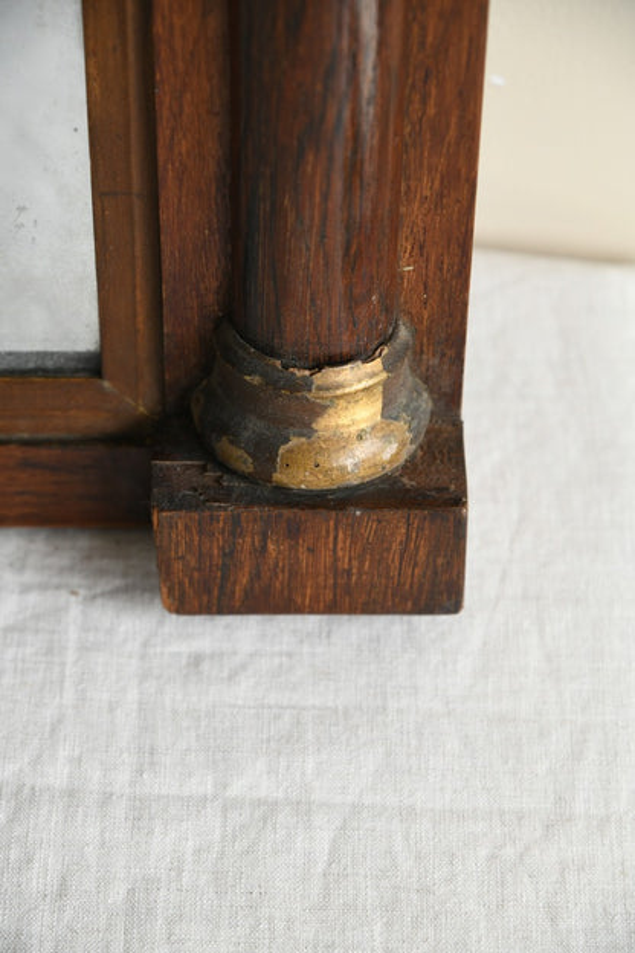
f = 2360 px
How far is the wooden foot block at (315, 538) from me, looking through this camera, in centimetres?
Roughly 56.8 centimetres.
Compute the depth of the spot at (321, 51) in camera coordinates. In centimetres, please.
51.3 centimetres, roughly.
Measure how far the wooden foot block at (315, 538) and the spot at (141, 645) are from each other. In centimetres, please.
I get 5.2 centimetres.
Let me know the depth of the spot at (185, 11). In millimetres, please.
Depth: 535 millimetres.
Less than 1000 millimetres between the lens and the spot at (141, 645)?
Yes
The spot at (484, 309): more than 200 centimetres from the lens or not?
No
